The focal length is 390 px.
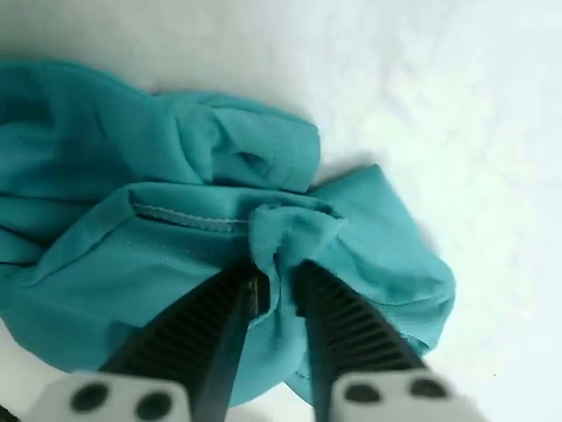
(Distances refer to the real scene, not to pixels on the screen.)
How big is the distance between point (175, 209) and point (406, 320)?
92 millimetres

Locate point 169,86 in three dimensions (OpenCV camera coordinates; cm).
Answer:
(-3.6, -3.7, 11.8)

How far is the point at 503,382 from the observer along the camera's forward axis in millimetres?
204

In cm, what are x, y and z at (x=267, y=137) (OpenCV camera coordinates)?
(-0.7, -2.2, 11.6)

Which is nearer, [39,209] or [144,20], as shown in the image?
[144,20]

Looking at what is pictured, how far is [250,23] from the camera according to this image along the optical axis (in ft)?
0.348

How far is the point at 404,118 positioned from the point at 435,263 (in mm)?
55

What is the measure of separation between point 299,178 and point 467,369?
144mm

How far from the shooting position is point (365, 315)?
102 millimetres

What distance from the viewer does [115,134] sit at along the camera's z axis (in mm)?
114

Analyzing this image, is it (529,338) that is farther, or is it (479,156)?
(529,338)

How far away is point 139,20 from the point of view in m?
0.107

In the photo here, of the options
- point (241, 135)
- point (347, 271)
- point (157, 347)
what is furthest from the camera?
point (347, 271)

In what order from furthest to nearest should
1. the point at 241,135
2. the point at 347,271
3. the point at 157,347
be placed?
1. the point at 347,271
2. the point at 241,135
3. the point at 157,347

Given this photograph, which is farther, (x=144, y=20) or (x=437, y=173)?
(x=437, y=173)

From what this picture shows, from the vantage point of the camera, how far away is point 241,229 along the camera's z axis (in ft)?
0.420

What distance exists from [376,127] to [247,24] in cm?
4.8

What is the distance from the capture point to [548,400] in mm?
212

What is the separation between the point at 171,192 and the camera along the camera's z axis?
0.121 m

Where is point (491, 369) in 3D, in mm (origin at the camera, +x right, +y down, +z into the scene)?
(99, 78, 197)

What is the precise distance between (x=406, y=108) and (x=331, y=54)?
1.08 inches

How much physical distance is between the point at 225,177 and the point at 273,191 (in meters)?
0.016

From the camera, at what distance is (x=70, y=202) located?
0.131 m
